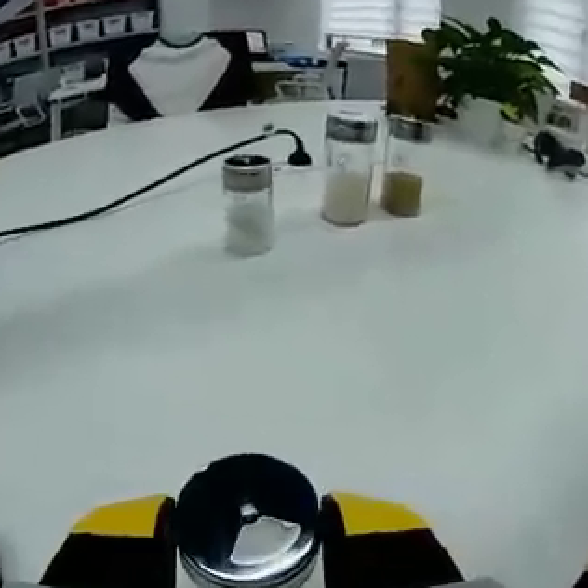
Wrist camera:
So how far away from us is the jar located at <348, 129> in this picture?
about 14 in

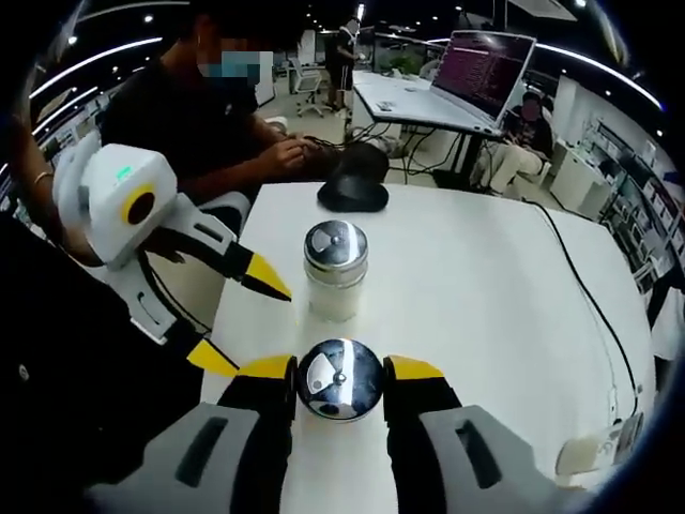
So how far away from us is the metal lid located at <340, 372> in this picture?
about 4 in

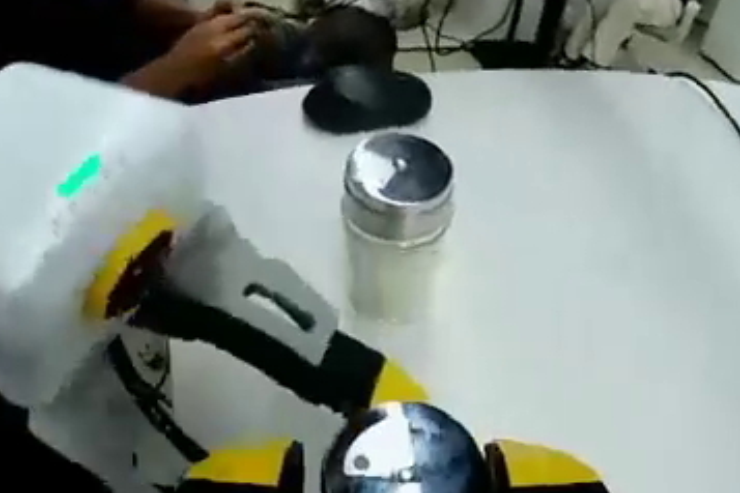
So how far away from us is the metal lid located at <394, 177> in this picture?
about 7 in

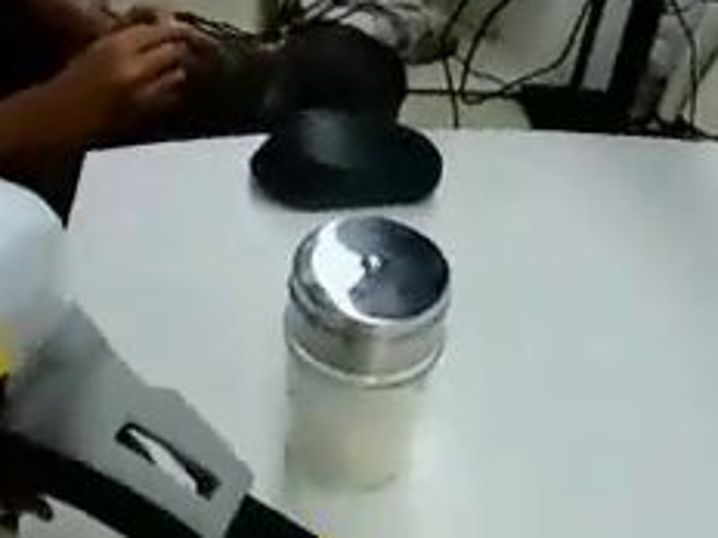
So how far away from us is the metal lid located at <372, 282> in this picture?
about 7 in

